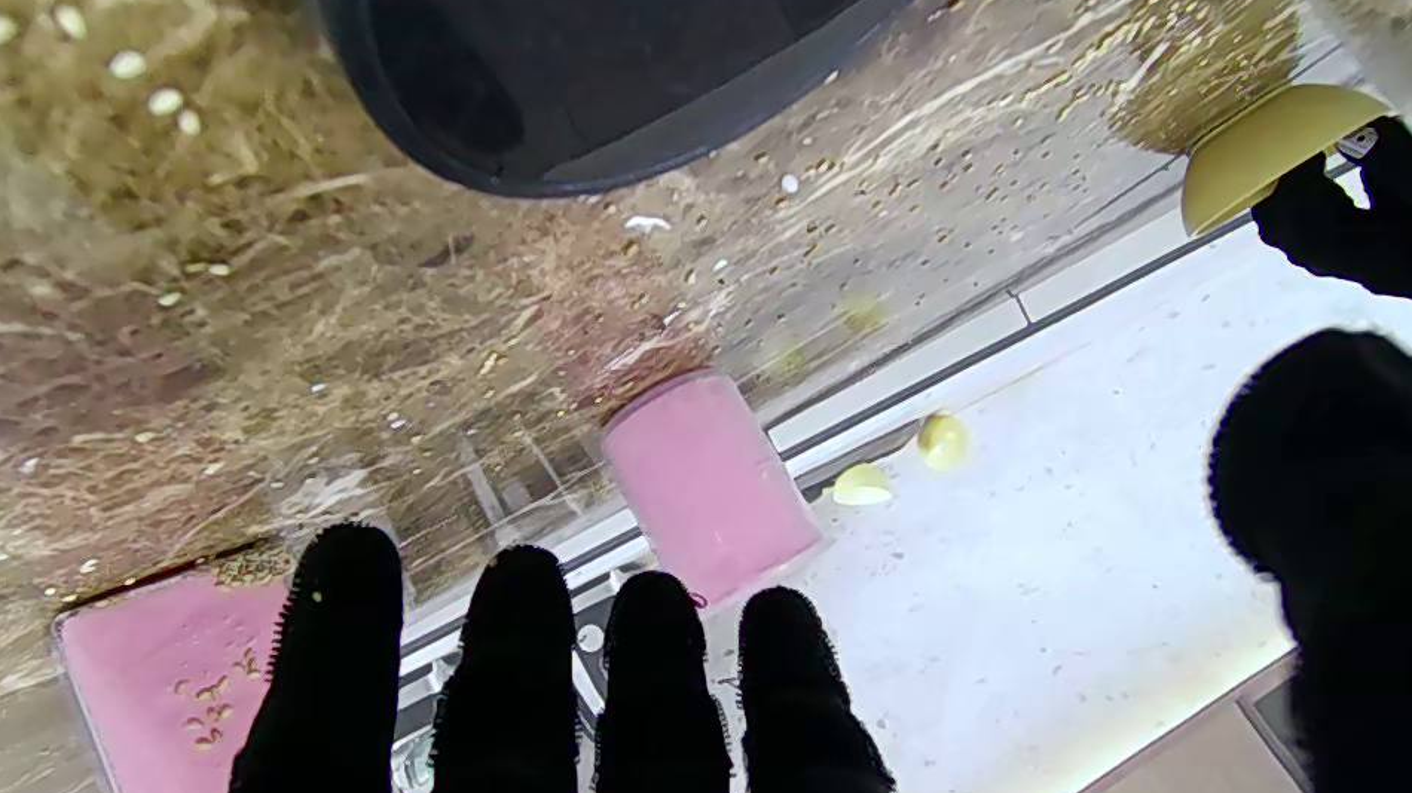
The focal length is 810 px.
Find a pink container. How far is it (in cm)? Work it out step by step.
Location: (706, 484)
Endpoints: (641, 525), (775, 450)
Size in the image = √((775 - 641)² + (525 - 450)²) = 154 px
Physical size ≈ 5.6 cm
Depth = focal length × physical size / size in the image = 810 × 5.6 / 154 = 29.5 cm
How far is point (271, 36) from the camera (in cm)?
8.5
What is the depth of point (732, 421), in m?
0.296
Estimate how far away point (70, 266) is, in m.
0.099
